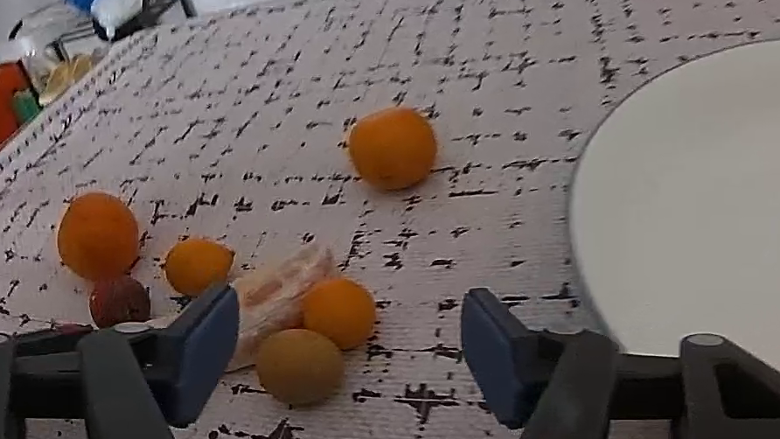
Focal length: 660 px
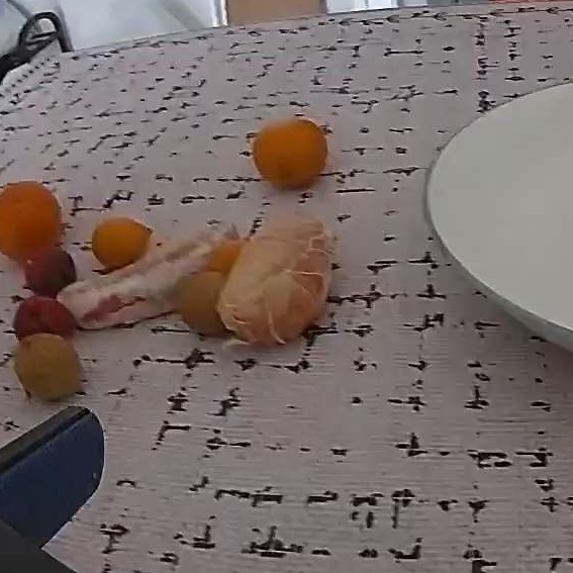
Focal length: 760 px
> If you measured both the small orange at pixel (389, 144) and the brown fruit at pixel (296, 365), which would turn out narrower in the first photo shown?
the brown fruit
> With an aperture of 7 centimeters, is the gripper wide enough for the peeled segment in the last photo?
yes
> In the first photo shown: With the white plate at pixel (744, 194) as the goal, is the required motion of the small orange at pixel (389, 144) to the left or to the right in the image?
right
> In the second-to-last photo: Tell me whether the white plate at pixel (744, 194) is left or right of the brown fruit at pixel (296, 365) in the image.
right
